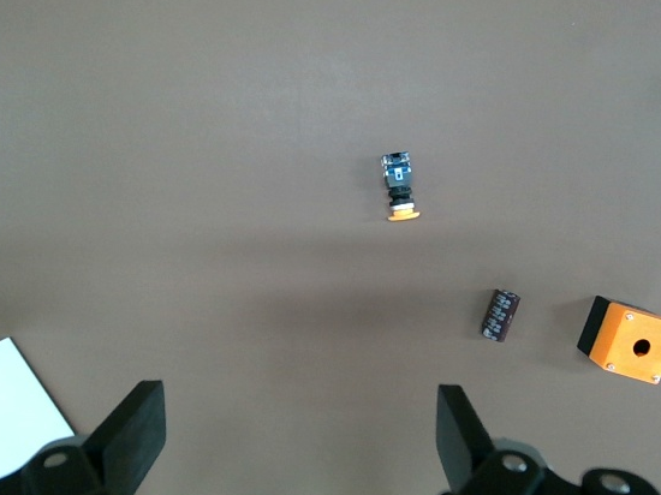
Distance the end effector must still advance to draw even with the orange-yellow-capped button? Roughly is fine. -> 16 inches.
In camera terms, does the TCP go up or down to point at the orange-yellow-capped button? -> Up.
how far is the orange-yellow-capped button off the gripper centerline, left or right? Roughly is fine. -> 4 inches to the right.
